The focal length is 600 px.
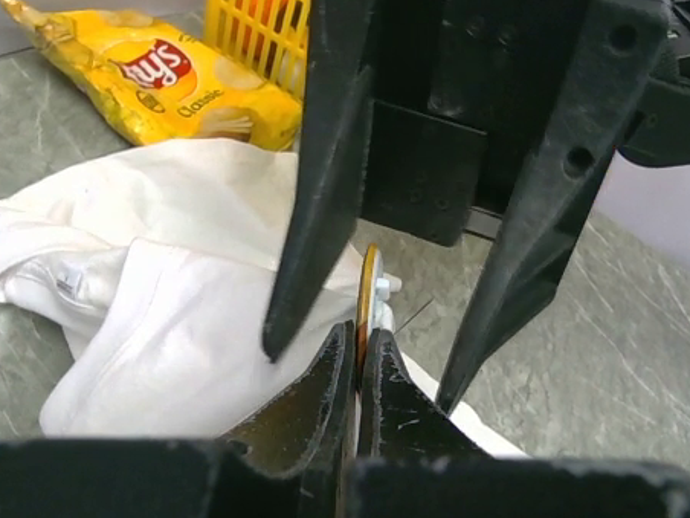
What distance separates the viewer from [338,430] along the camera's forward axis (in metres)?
0.084

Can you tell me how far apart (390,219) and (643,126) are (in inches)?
4.62

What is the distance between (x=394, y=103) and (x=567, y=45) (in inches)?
2.24

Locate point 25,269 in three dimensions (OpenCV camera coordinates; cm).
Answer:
(-19.1, 0.7, 37.0)

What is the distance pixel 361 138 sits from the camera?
184 mm

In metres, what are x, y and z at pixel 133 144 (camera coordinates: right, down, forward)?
(-0.167, -0.091, 0.490)

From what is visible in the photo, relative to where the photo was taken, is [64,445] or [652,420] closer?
[64,445]

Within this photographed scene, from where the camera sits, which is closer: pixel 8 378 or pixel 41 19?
pixel 8 378

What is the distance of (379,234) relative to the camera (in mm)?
537

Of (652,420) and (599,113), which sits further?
(652,420)

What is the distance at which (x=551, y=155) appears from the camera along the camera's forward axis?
158mm

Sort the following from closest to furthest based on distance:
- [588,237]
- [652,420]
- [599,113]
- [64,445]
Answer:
[64,445] < [599,113] < [652,420] < [588,237]

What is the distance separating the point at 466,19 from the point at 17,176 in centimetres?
36.4

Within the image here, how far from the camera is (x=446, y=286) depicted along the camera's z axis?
20.57 inches

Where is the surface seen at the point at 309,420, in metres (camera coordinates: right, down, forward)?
(-0.005, 0.024, 0.088)

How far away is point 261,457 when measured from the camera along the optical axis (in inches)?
2.84

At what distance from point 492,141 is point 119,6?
1.759 feet

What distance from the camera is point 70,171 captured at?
1.420 feet

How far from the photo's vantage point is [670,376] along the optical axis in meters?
0.560

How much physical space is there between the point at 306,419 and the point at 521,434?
0.389 m

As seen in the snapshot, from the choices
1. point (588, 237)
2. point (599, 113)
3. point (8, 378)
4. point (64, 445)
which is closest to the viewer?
point (64, 445)

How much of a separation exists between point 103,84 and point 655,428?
53.3cm

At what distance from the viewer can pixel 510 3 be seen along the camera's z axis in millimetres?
167
